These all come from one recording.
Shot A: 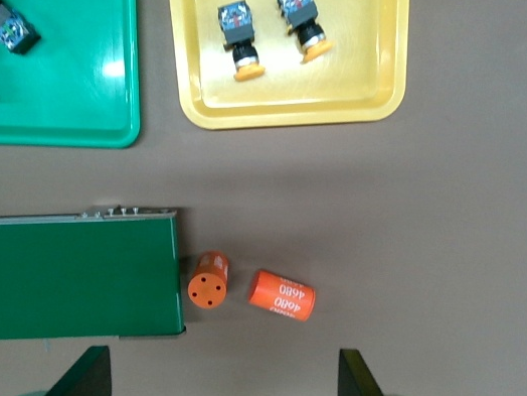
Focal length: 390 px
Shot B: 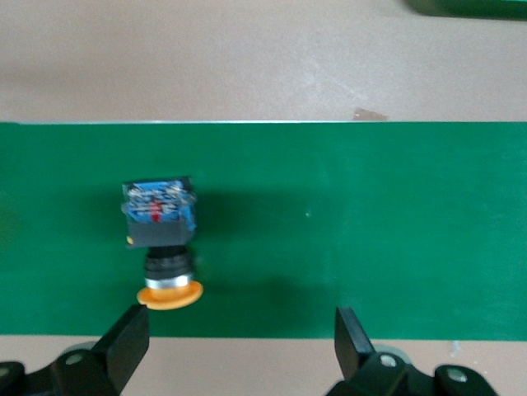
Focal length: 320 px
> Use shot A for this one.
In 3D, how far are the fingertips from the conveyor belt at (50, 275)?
37.5 centimeters
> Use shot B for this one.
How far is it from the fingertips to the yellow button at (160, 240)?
6.6 centimeters
